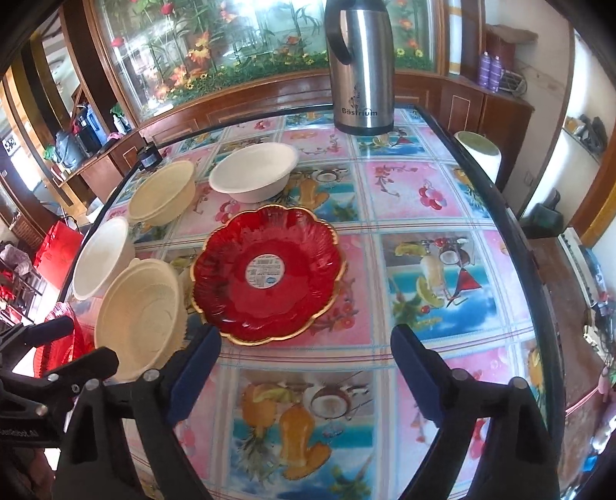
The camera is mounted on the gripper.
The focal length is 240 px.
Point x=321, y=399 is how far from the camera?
17.6 centimeters
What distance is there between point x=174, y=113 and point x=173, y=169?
102.6 centimeters
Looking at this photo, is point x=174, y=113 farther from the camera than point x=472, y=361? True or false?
true
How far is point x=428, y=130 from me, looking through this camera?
39.2 centimeters
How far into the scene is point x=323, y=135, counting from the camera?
41.4 centimeters
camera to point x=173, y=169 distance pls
36.6 centimeters
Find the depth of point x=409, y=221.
26.7 centimeters
